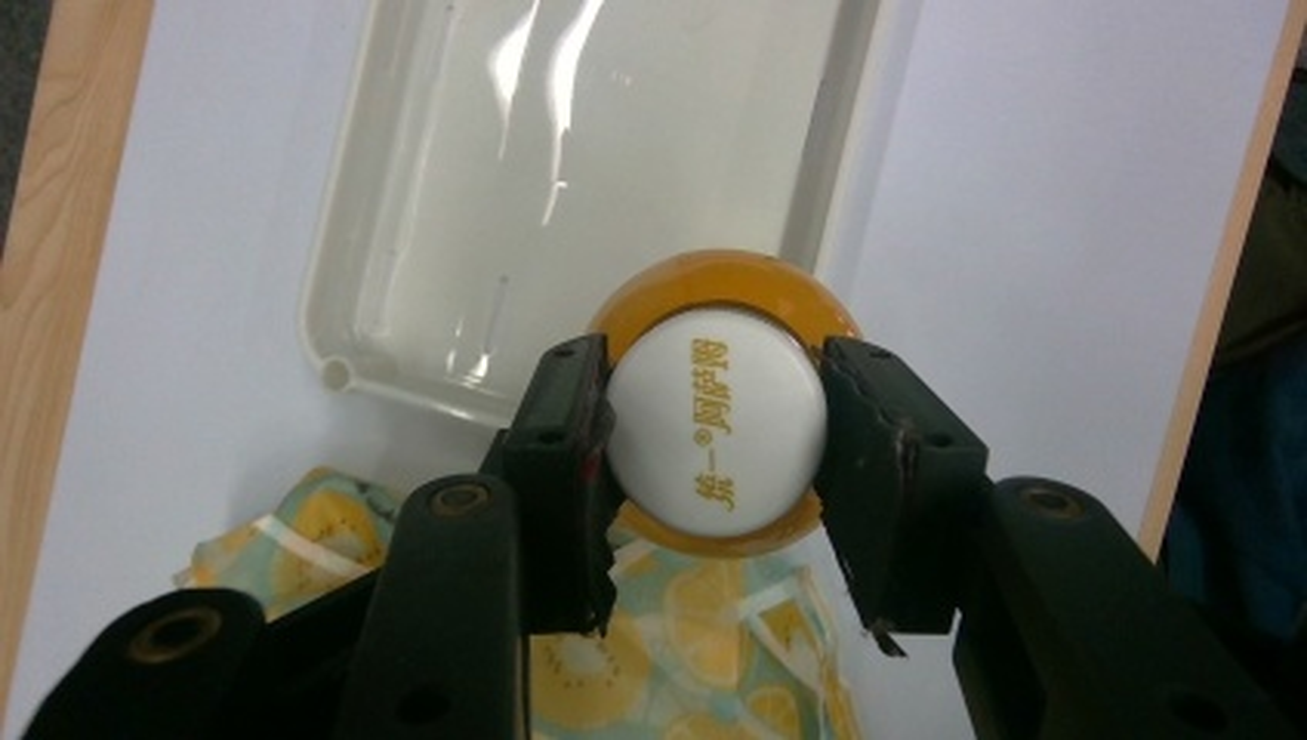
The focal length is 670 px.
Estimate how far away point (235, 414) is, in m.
0.32
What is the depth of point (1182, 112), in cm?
27.7
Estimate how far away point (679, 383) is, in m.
0.09
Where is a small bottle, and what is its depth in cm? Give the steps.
Location: (719, 322)
Opposite edges: (612, 380), (823, 425)
Size in the image = √((823 − 612)² + (425 − 380)²) = 216 px
Physical size ≈ 3.0 cm
Depth = focal length × physical size ÷ size in the image = 670 × 3.0 ÷ 216 = 9.3 cm
